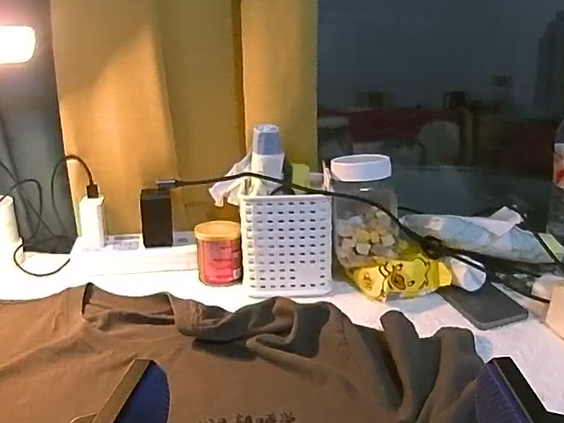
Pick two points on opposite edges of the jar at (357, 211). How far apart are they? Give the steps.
Actual span ≈ 6.9 cm
Edge pixels: (333, 213), (397, 208)
Apparent span = sqrt((397 - 333)^2 + (213 - 208)^2) = 64 px
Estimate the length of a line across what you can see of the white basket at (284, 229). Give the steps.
Actual span ≈ 9.3 cm
Edge pixels: (242, 246), (331, 244)
Apparent span = sqrt((331 - 242)^2 + (246 - 244)^2) = 89 px
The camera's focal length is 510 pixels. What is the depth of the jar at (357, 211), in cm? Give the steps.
Distance = focal length * actual span / apparent span = 510 * 6.9 / 64 = 55.0 cm
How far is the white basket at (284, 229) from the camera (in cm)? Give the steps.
Distance = focal length * actual span / apparent span = 510 * 9.3 / 89 = 53.3 cm
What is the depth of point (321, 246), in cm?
53.9
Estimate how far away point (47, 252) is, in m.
0.628
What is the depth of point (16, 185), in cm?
60.1
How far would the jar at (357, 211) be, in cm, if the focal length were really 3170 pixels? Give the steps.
Distance = focal length * actual span / apparent span = 3170 * 6.9 / 64 = 341.8 cm
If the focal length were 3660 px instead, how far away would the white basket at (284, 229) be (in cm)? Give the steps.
Distance = focal length * actual span / apparent span = 3660 * 9.3 / 89 = 382.4 cm
